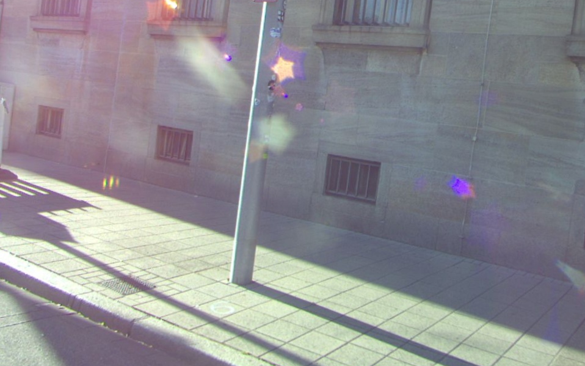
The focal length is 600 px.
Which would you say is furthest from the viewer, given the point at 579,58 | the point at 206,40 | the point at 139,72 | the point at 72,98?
the point at 72,98

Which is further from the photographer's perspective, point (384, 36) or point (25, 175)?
point (25, 175)

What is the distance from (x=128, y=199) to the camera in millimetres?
8606

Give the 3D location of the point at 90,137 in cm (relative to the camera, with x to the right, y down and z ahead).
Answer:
(-359, -80, 1110)

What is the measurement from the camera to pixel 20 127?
12338 millimetres

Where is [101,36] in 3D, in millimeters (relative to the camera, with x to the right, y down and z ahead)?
(-3375, -2522, 10929)

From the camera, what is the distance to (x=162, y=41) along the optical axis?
997cm

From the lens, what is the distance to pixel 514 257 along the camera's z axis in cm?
662

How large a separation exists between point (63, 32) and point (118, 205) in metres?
4.91

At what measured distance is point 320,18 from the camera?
320 inches

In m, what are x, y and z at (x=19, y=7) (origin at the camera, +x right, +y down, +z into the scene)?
(-5.46, -3.43, 12.46)

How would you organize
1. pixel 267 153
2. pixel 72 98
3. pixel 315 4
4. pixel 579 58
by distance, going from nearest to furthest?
1. pixel 267 153
2. pixel 579 58
3. pixel 315 4
4. pixel 72 98

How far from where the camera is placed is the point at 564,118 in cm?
630

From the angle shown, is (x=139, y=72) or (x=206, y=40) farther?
(x=139, y=72)

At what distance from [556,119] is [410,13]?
238cm

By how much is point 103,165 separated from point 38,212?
364 cm

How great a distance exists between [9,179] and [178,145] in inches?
98.3

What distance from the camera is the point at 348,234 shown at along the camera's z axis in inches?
302

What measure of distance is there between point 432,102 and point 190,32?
13.8 ft

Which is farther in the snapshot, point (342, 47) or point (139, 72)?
point (139, 72)

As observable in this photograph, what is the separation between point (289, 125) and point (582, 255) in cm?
412

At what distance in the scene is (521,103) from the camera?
259 inches

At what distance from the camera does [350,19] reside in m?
8.21
